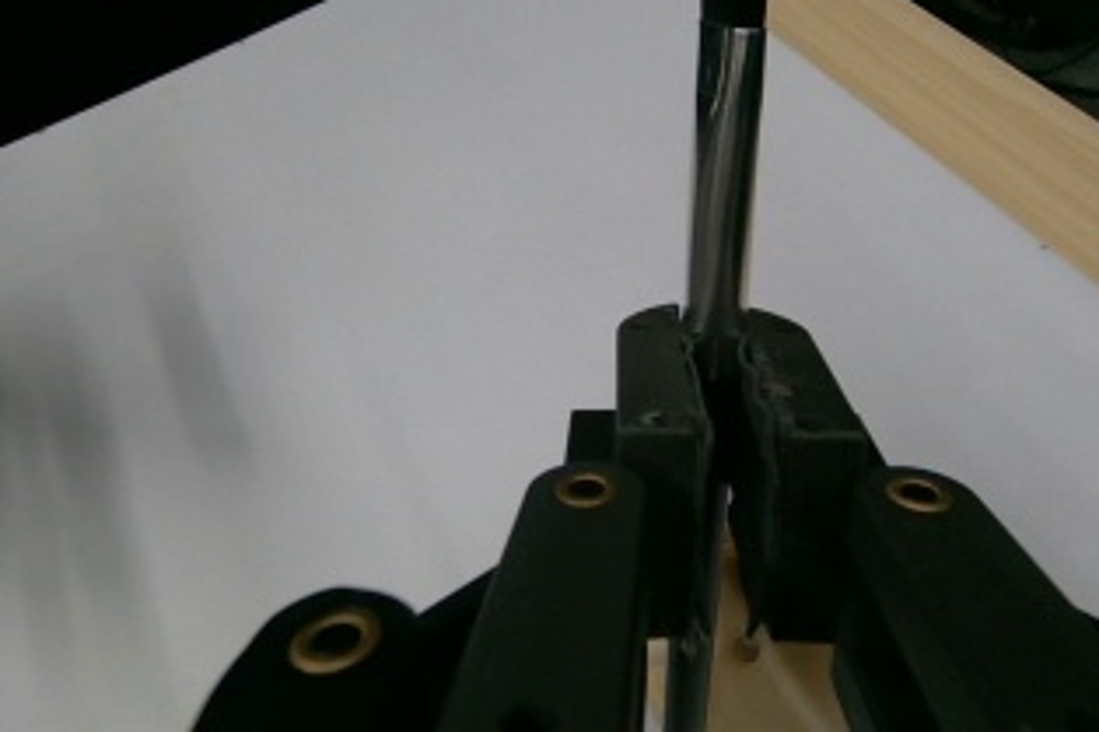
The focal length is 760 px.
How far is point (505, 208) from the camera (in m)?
0.38
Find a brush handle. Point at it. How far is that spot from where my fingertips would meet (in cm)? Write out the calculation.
Where the fingertips would meet: pixel (688, 355), depth ~ 11.2 cm
Brush handle: pixel (729, 50), depth ~ 8.1 cm
Ahead = object depth - fingertip depth = 8.1 - 11.2 = -3.1 cm
Right of the fingertips ~ 0.2 cm
Down from the fingertips ~ -3.4 cm
Straight-line distance = sqrt(ahead**2 + right**2 + down**2) = sqrt((-3.1)**2 + 0.2**2 + (-3.4)**2) = 4.6 cm
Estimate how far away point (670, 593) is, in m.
0.08
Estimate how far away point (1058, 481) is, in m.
0.28
